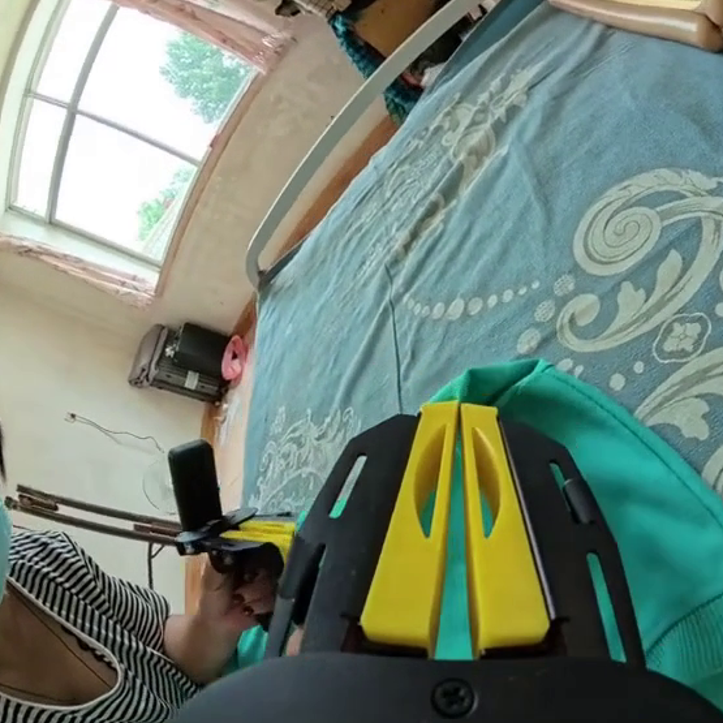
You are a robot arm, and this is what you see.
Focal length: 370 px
Query: Is pixel (694, 451) more in the foreground than pixel (685, 263)? True or false?
Result: true
Query: Depth reading at pixel (192, 202)?
Result: 3828 mm
Query: Do you think pixel (573, 97) or pixel (240, 183) is closer to the camera?
Result: pixel (573, 97)
Query: whats closer to the camera pixel (592, 207) or pixel (409, 235)
Result: pixel (592, 207)
